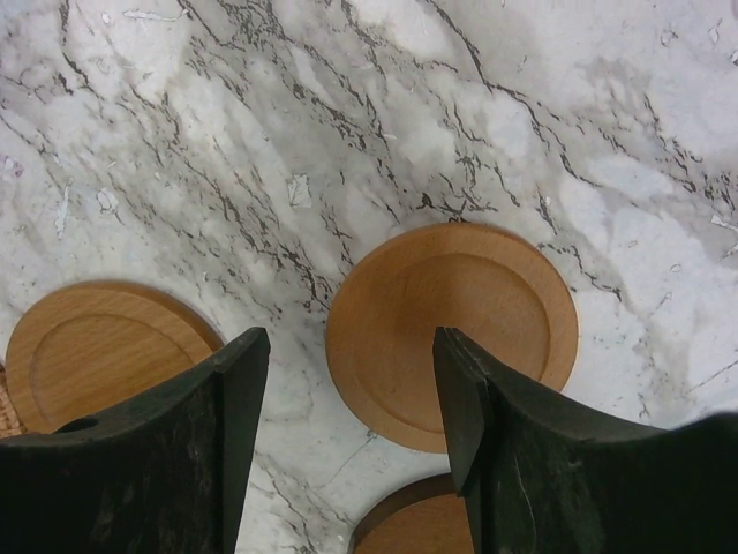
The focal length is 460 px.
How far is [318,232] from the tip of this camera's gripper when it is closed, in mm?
37

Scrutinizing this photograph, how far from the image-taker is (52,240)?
0.536 ft

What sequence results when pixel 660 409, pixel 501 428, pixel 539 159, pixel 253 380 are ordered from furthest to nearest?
pixel 660 409 → pixel 539 159 → pixel 253 380 → pixel 501 428

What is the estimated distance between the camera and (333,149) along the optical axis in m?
0.150

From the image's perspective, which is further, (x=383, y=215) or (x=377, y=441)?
(x=377, y=441)

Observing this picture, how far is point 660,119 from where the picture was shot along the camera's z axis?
0.143 m

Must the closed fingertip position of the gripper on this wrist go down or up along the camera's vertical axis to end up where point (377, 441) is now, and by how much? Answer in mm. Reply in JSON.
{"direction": "down", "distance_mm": 48}

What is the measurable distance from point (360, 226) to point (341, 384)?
0.195 ft

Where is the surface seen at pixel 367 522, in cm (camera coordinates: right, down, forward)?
(-0.2, 10.4, 19.3)

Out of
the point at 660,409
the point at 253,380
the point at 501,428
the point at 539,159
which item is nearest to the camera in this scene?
the point at 501,428

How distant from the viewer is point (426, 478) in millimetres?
189

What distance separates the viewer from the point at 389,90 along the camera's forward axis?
144mm

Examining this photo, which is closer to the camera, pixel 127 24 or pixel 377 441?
pixel 127 24

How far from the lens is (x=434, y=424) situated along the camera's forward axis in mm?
175

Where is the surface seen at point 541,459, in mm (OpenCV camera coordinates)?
(23, 25, 61)

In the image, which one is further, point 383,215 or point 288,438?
point 288,438

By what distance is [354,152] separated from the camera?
0.492 feet

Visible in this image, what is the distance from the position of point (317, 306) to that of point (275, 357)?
27mm

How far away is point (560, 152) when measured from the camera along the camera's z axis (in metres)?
0.147

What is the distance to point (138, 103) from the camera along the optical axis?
148 mm

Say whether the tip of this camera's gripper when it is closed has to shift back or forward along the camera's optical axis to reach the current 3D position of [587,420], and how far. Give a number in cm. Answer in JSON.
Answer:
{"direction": "back", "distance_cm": 7.8}

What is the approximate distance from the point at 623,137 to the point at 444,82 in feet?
0.199

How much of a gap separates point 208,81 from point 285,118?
2.7cm

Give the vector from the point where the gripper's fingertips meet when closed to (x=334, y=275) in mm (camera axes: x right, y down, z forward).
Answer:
(-6, -20, 14)

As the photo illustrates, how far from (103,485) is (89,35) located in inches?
5.72

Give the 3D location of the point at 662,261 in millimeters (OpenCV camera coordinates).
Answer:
(102, -6, 157)

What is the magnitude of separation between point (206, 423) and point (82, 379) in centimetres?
11.5
